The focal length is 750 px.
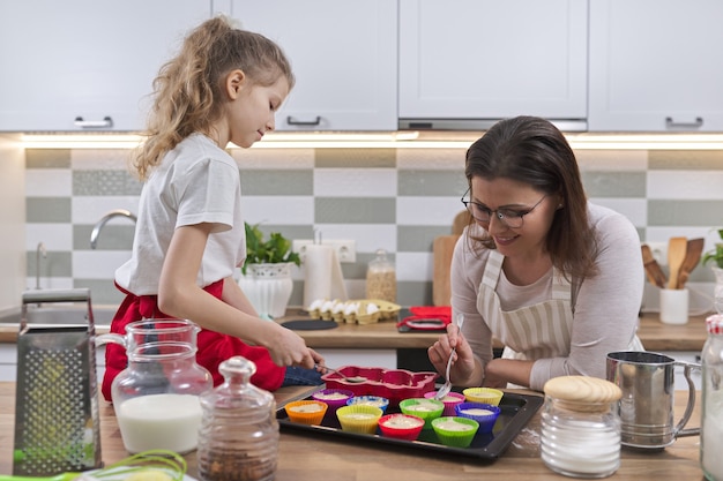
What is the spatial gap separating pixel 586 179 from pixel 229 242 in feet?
5.90

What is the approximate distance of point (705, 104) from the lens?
2.50 m

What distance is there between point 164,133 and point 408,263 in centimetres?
164

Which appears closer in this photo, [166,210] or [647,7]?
[166,210]

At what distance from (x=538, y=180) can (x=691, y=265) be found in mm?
1492

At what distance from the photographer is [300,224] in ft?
9.76

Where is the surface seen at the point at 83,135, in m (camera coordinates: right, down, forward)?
(-1.07, -0.40, 2.88)

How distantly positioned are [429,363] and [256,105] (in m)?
1.16

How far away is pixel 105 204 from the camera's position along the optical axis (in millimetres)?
3018

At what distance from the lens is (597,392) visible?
97 cm

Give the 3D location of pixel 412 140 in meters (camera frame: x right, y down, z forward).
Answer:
(0.20, -0.39, 2.88)

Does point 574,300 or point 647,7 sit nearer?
point 574,300

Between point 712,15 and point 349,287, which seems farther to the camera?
point 349,287

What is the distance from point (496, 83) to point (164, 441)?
1.86 meters

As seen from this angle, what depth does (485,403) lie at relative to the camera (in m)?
1.23

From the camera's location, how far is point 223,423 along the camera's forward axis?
930mm

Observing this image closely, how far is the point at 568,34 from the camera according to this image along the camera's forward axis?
8.28ft

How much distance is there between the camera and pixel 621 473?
99cm

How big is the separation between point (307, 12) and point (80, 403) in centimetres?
187

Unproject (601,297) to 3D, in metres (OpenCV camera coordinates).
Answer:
(0.50, 0.12, 1.58)

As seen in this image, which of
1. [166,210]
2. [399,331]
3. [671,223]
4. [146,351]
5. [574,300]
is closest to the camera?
[146,351]

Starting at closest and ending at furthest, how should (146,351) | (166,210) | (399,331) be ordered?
(146,351), (166,210), (399,331)

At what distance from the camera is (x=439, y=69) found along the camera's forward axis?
2549 millimetres
